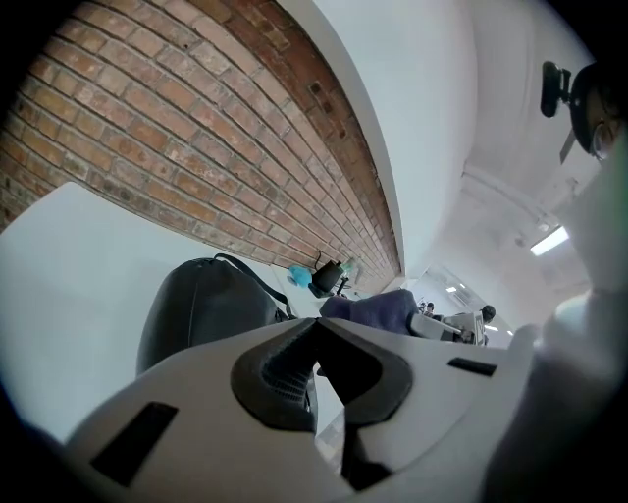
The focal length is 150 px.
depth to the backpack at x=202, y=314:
0.152 m.
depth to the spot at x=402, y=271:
2.430 m.
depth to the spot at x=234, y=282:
0.235 m.
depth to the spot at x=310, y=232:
0.713 m.
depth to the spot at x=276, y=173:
0.457 m.
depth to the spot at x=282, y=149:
0.419 m.
